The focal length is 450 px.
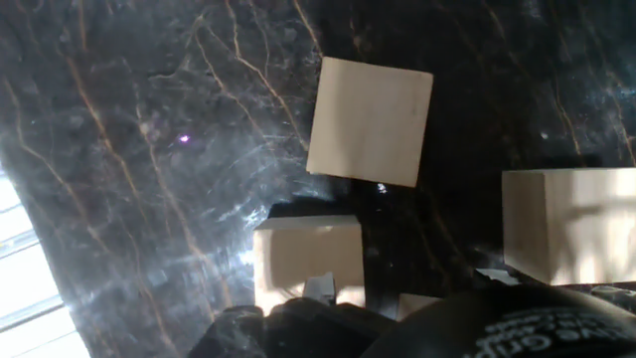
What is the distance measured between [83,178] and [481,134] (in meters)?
0.257

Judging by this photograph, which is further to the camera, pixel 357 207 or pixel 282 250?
pixel 357 207

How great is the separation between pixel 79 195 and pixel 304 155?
146mm

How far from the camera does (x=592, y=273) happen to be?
0.238 meters

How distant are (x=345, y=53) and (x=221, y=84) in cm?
8.2

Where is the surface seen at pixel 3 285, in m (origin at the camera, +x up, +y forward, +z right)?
(-0.067, 0.289, -0.206)

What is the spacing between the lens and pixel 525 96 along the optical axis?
0.294 meters

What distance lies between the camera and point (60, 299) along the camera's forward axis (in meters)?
0.290

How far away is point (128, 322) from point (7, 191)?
0.372 feet

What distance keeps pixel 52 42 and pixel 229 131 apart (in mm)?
124

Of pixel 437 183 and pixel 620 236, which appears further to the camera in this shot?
pixel 437 183

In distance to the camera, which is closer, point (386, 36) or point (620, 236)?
point (620, 236)

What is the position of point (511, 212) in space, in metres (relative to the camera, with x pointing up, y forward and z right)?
(-0.019, 0.281, 0.116)

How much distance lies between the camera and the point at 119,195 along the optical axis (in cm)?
28.9

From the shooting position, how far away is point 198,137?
289 millimetres

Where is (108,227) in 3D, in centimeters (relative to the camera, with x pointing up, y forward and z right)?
(-2.9, 28.9, -13.8)

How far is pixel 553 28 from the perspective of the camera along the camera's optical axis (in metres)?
0.293

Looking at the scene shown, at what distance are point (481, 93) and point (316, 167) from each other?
0.131 m

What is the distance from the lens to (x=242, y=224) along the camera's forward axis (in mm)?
291

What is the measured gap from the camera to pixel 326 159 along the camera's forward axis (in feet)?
0.767

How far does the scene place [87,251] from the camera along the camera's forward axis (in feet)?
0.950
